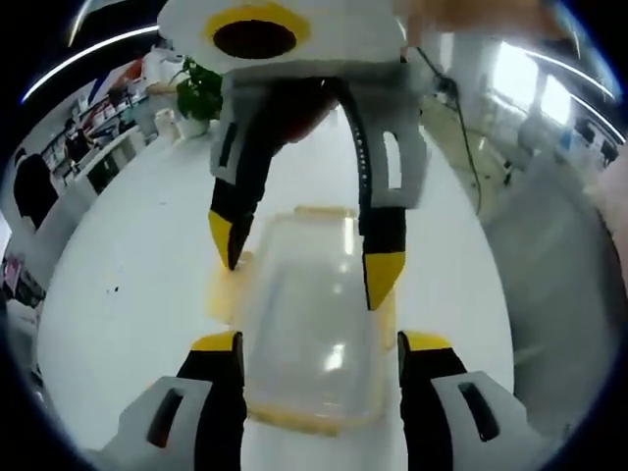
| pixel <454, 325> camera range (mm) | 178 |
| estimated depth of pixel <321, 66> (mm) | 63 |
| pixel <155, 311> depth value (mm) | 199 |
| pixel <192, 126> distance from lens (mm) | 538 |
